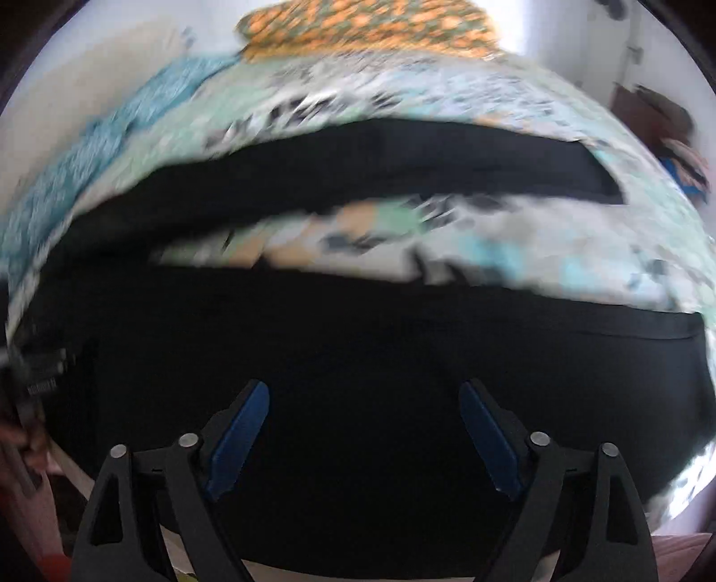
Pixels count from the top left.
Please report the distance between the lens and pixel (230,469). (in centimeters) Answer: Estimated at 6.8 cm.
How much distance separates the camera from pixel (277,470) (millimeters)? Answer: It's about 119 mm away.
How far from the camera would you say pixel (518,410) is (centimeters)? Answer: Close to 12.3 cm.
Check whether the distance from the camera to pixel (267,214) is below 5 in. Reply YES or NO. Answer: NO.
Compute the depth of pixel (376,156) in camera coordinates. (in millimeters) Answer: It's about 247 mm away.
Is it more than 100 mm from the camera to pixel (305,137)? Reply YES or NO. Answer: YES.
